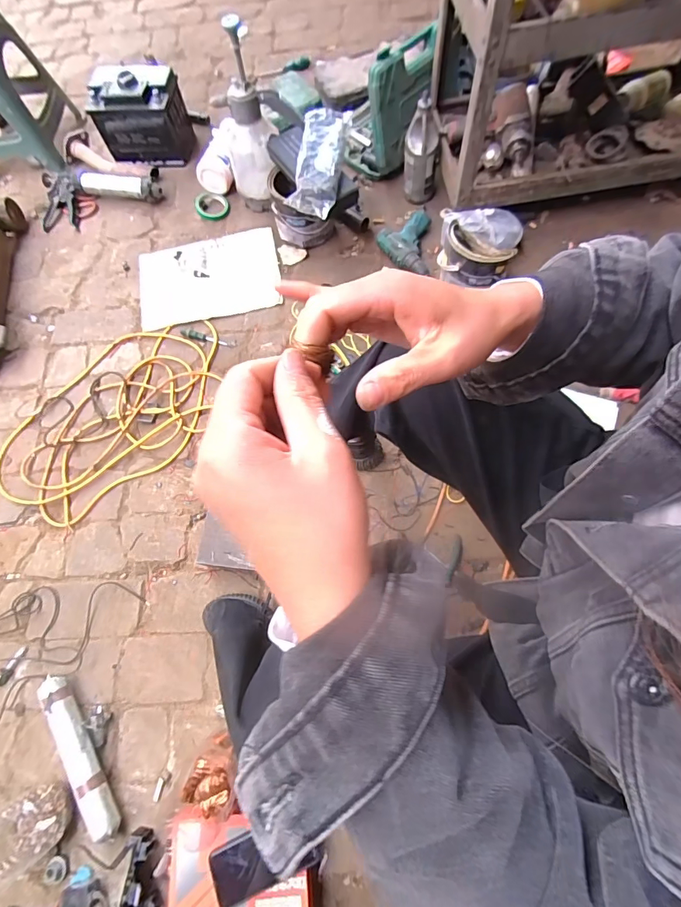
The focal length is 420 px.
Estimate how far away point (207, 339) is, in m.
1.045
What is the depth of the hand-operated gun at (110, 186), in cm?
116.7
